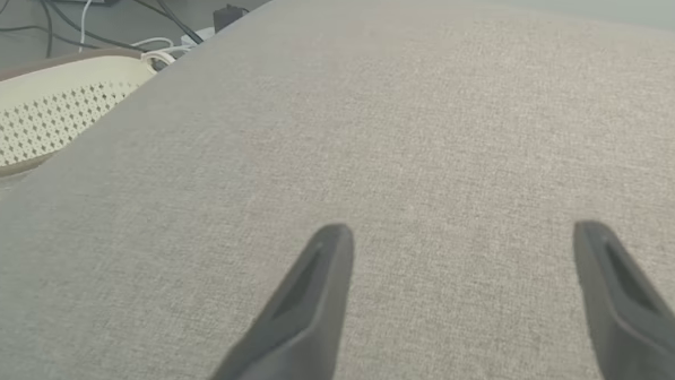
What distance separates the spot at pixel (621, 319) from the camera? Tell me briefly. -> About 73 mm.
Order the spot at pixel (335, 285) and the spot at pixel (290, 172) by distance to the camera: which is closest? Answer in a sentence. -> The spot at pixel (335, 285) is in front.
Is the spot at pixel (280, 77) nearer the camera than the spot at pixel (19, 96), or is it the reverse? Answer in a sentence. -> The spot at pixel (280, 77) is nearer the lens.
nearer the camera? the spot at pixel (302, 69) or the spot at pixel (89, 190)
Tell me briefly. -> The spot at pixel (89, 190), by the look of it.
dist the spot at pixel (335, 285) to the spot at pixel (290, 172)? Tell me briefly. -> Approximately 211 mm.
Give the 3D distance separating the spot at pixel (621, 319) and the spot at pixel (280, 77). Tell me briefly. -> Just about 333 mm.
